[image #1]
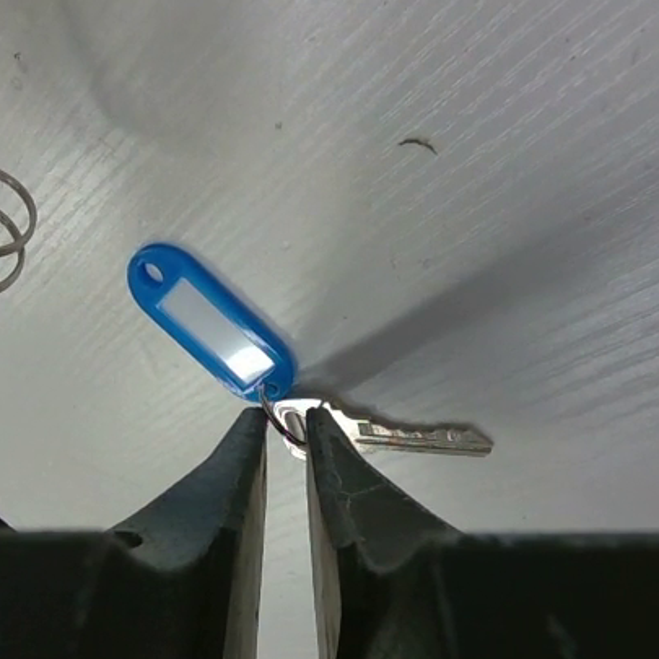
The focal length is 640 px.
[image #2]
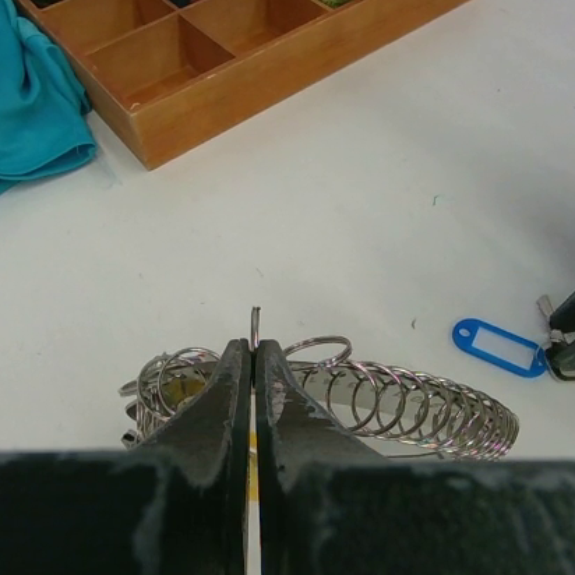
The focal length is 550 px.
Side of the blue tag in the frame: right.
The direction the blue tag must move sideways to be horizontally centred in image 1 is right.
